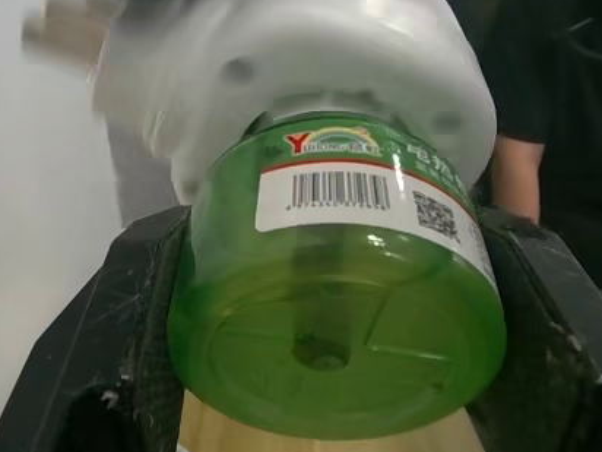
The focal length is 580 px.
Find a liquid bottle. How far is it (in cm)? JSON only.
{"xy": [339, 299], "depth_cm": 6.4}
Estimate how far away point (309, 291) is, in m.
0.064
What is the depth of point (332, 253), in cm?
6.2
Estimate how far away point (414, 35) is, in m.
0.090
